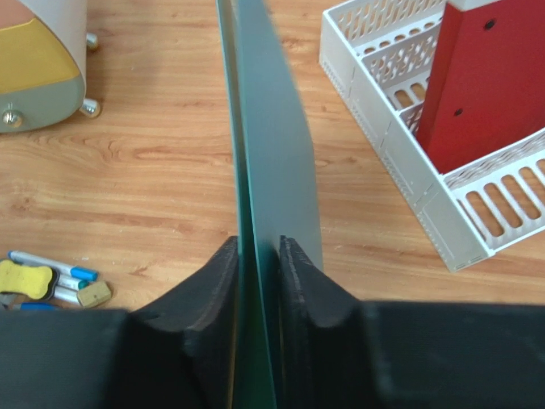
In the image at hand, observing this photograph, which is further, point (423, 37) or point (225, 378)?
point (423, 37)

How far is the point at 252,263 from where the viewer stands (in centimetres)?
12.7

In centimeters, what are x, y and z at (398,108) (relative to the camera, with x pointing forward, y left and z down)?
(47.6, -16.3, -12.4)

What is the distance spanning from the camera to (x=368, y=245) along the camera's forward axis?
0.426 m

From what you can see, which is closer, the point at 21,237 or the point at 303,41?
the point at 21,237

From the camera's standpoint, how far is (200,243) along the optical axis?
441 millimetres

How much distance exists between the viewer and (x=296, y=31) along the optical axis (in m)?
0.541

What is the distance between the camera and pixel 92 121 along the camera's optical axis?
51.3cm

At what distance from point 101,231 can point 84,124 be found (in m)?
0.168

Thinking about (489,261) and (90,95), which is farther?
(90,95)

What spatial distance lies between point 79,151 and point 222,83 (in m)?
0.221

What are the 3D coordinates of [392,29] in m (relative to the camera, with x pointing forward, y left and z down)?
(0.516, -0.168, -0.245)

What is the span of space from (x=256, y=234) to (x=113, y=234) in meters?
0.374

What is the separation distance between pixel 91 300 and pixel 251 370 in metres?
0.354

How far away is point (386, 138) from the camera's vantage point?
0.419m

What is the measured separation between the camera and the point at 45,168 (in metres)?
0.492

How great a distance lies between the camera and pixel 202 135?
0.492 m
